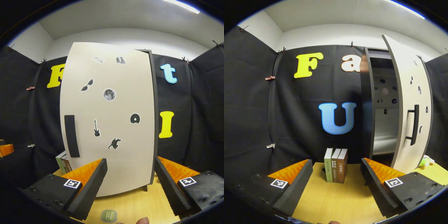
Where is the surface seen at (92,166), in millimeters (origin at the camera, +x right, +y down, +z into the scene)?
(-30, 83, 116)

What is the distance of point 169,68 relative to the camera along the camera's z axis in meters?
0.885

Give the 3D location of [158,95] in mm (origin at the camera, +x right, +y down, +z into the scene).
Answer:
(447, -188, 885)

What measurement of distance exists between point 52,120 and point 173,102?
3.745ft

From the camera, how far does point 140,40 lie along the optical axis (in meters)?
0.969

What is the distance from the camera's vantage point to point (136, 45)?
959 millimetres

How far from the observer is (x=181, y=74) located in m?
0.882

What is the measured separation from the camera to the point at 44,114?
70.0 cm

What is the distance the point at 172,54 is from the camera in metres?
0.934

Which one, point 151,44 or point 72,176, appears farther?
point 151,44

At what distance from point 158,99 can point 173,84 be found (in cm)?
27.0

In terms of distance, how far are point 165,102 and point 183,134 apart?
463mm

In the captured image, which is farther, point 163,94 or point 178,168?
point 163,94

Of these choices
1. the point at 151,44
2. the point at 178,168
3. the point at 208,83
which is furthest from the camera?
the point at 151,44

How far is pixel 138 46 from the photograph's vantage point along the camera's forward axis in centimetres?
95.8

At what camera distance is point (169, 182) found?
63 mm

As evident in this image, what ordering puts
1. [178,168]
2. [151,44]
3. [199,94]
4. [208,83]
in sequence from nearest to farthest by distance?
1. [178,168]
2. [208,83]
3. [199,94]
4. [151,44]

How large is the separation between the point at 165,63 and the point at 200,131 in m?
0.954

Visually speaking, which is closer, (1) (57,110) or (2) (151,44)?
(1) (57,110)

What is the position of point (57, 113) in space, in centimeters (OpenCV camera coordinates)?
(-44.8, 1.3, 73.6)

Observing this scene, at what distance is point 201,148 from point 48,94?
1598 millimetres

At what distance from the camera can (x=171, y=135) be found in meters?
0.885

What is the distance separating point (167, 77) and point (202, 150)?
987 mm
